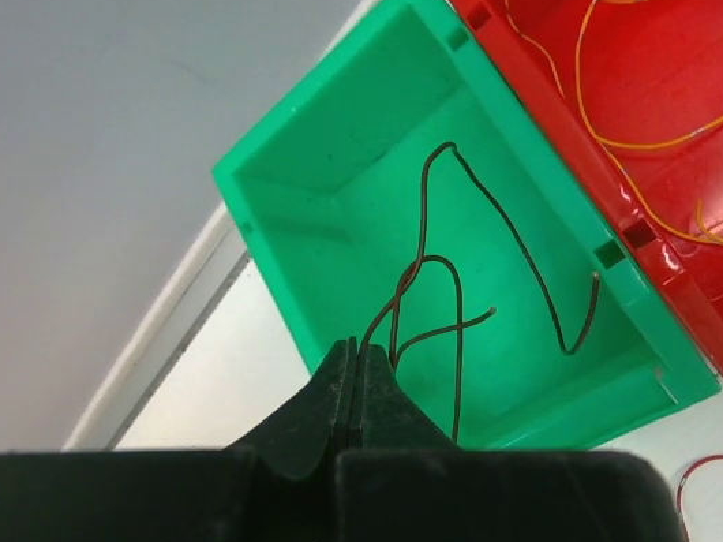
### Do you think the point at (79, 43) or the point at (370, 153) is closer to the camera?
Of the two, the point at (79, 43) and the point at (370, 153), the one nearest the camera is the point at (79, 43).

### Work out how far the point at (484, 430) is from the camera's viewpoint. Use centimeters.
The photo places the point at (484, 430) at a depth of 23.3 centimeters.

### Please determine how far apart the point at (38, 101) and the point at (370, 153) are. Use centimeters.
From the point at (38, 101) to the point at (370, 153) it is 14.7 centimeters.

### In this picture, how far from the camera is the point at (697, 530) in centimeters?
From where the picture was taken, the point at (697, 530) is about 20.5 centimeters away.

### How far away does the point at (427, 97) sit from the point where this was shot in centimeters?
From the lens, the point at (427, 97) is about 24.9 centimeters away.

